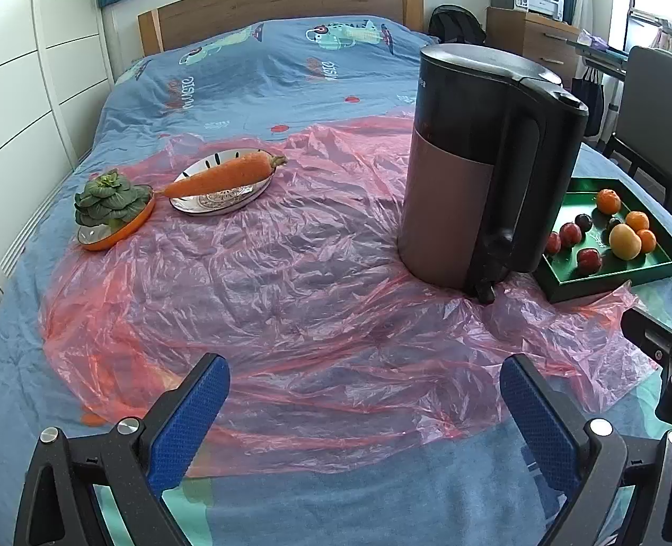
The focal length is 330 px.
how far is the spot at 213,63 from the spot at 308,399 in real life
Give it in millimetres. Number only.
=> 1231
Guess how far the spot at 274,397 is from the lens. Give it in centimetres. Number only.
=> 26.6
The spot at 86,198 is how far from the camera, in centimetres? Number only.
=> 42.3
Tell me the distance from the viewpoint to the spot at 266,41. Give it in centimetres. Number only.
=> 98.6
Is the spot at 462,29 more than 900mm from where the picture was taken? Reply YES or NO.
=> YES
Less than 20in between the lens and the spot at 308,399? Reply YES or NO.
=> YES
